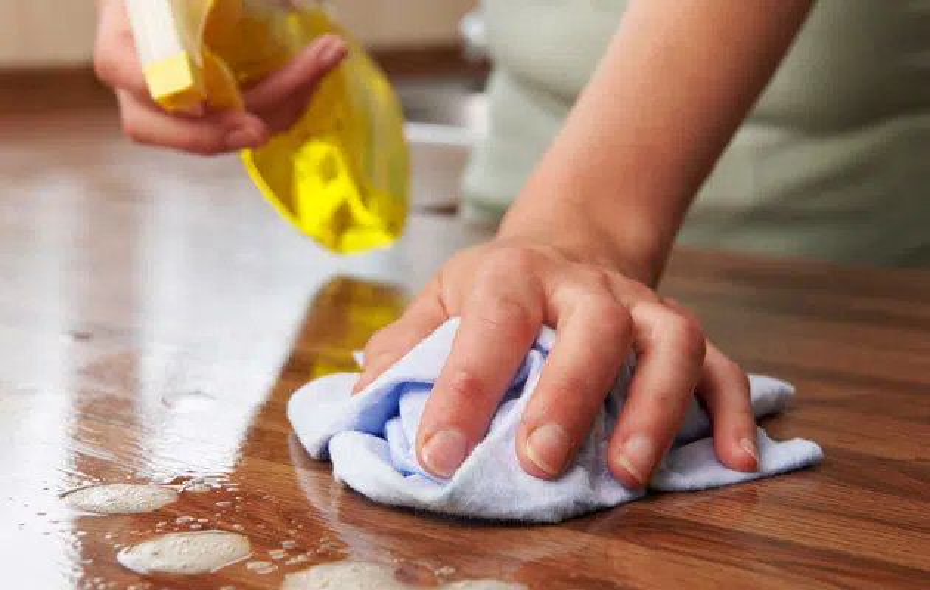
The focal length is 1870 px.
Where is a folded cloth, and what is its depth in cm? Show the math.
Pixel: (496, 465)
Endpoints: (293, 425), (820, 456)
Size in the image = sqrt((820 - 293)**2 + (456 - 425)**2) = 528 px
Physical size ~ 19.5 cm
Depth = focal length * physical size / size in the image = 1870 * 19.5 / 528 = 69.1 cm
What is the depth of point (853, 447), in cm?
74.6
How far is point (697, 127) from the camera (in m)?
0.84
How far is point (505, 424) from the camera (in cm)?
67.1
